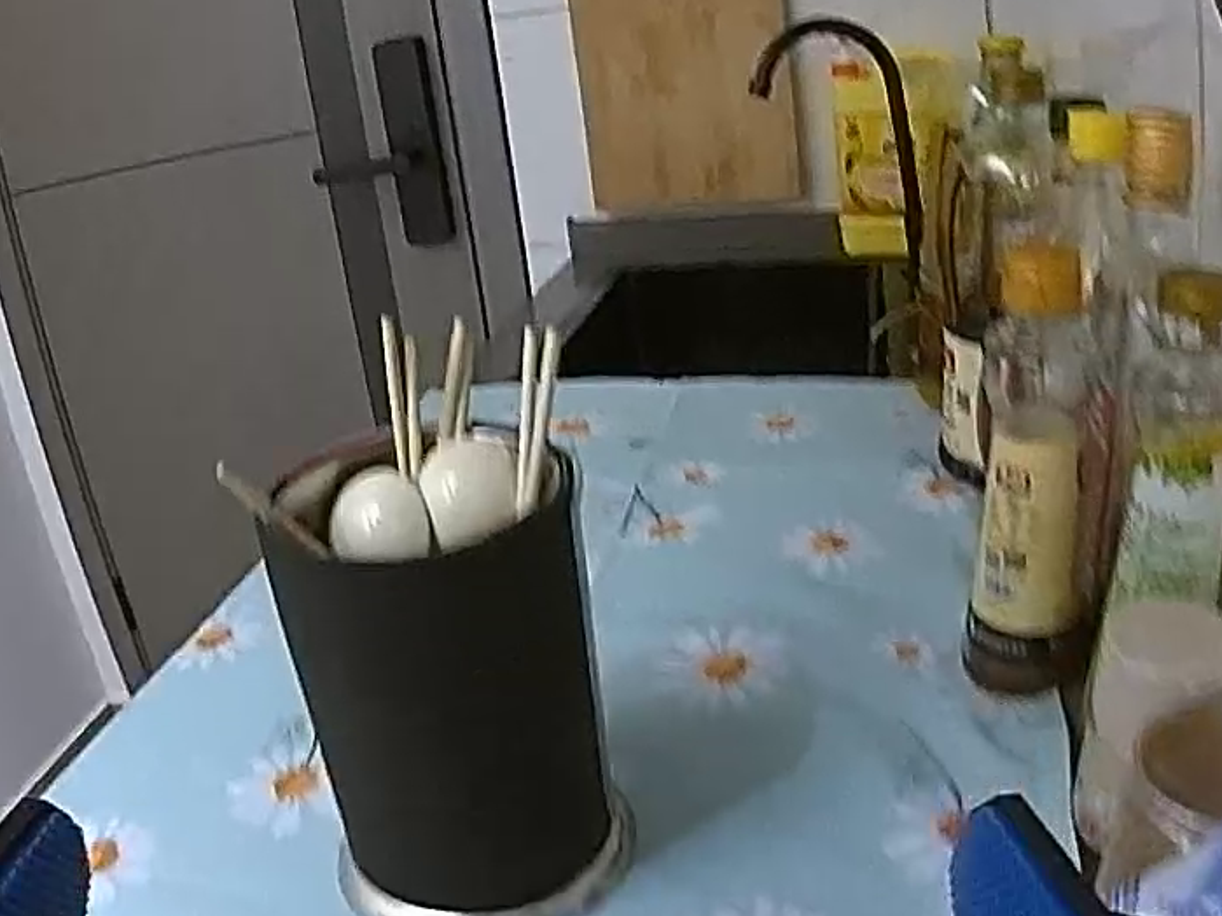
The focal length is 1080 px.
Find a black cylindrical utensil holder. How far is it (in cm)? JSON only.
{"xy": [451, 684], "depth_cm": 33.0}
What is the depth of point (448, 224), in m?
1.387
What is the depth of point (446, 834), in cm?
35.9
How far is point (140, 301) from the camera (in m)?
1.603
